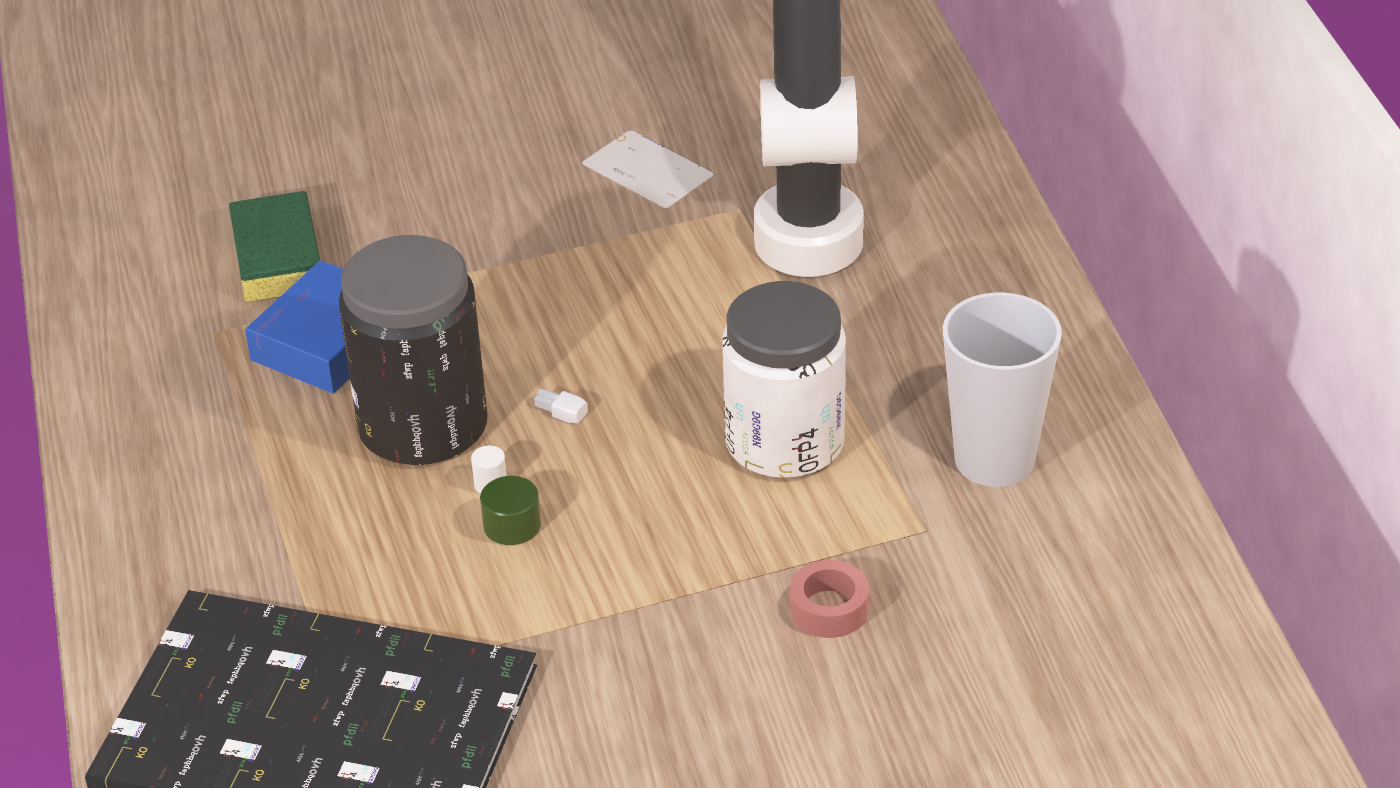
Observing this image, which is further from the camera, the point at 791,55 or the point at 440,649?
the point at 791,55

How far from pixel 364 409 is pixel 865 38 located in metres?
0.586

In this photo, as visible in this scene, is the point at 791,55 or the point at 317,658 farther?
the point at 791,55

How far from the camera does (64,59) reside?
87.17 inches

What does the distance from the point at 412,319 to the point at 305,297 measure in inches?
7.68

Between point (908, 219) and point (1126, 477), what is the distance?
30.2 cm

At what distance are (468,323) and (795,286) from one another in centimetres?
21.1

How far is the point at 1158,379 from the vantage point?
7.554ft

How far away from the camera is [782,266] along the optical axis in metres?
1.981

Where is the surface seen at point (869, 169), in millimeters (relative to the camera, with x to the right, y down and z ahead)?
(125, -166, 2079)

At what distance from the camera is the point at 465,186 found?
2077mm

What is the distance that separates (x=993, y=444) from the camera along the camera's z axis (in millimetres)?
1793

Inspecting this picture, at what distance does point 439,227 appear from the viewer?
2041 millimetres

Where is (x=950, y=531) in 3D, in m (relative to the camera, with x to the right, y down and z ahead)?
(0.160, 0.088, 1.793)

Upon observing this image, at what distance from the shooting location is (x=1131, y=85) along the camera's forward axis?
223.7 centimetres

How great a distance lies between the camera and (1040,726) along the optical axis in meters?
1.669
